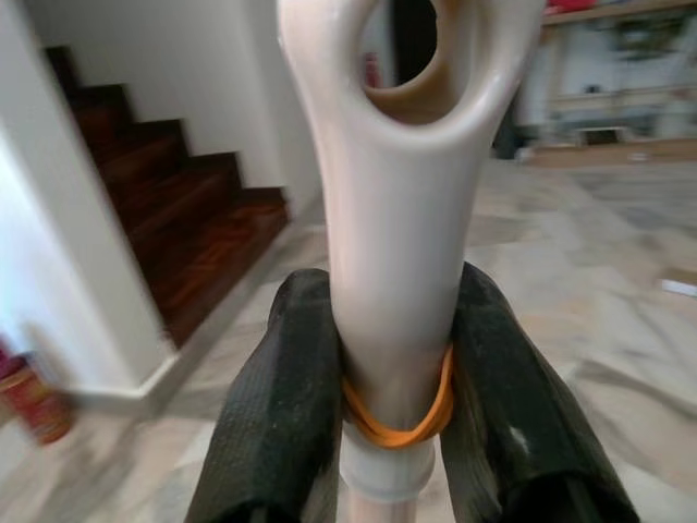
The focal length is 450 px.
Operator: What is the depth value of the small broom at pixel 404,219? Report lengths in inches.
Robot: It's 2.3 in away.
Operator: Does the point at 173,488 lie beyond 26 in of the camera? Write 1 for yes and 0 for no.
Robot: 1
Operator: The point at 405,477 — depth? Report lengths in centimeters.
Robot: The camera is 9.1 cm from the point at 405,477.
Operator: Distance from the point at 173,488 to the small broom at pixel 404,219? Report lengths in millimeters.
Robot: Somewhere around 1049 mm.
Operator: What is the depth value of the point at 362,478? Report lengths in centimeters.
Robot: 8.8 cm or so.
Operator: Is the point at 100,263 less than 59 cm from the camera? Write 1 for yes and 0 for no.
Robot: 0
